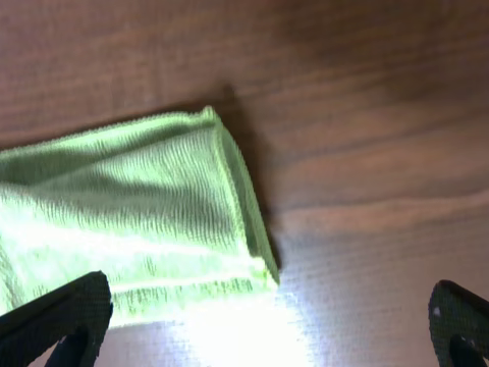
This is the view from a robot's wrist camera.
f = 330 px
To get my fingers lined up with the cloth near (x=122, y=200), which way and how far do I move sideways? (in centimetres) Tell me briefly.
Estimate: 7.0 centimeters to the left.
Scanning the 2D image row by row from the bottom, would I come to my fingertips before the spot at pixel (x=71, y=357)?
No.
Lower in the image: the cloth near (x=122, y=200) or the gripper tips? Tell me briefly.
In the image, the gripper tips appear lower than the cloth near (x=122, y=200).
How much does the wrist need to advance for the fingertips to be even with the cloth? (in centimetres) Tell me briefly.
6.8 centimeters more.
